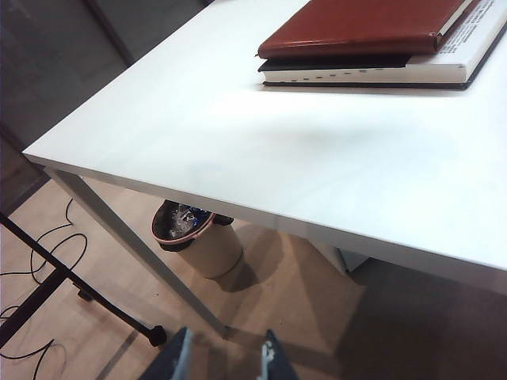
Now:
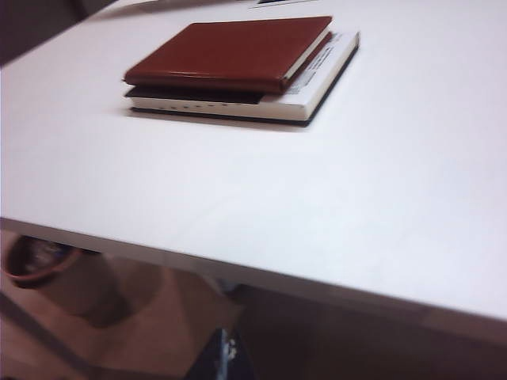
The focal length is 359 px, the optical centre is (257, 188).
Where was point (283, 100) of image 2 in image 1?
[436, 61]
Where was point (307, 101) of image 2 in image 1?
[467, 59]
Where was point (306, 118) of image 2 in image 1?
[465, 80]
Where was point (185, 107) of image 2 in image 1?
[319, 77]
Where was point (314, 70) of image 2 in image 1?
[475, 24]
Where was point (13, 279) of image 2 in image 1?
[159, 243]
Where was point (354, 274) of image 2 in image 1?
out of view
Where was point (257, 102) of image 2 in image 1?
[403, 65]
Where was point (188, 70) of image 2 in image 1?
[324, 38]
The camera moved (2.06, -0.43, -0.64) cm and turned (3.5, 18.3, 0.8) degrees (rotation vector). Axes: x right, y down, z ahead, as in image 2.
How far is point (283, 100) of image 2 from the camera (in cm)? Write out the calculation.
Match in image 1: (436, 61)
Lens distortion: small
Corrected for the turn = (436, 61) rotated by (-3.5, -18.3, -0.8) degrees = (305, 95)
Shift in x = 305 - 283 = 22 px
Pixels from centre = 305 - 257 = 48 px
Depth = (focal length * move right - pixels from centre * move ahead) / shift = (359 * 2.06 - 48 * (-0.64)) / 22 = (739.54 - (-30.72)) / 22 = 770.26 / 22 = 35.0 cm
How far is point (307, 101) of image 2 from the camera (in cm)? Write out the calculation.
Match in image 1: (467, 59)
Lens distortion: small
Corrected for the turn = (467, 59) rotated by (-3.5, -18.3, -0.8) degrees = (330, 95)
Shift in x = 330 - 307 = 23 px
Pixels from centre = 330 - 257 = 73 px
Depth = (focal length * move right - pixels from centre * move ahead) / shift = (359 * 2.06 - 73 * (-0.64)) / 23 = (739.54 - (-46.72)) / 23 = 786.26 / 23 = 34.2 cm
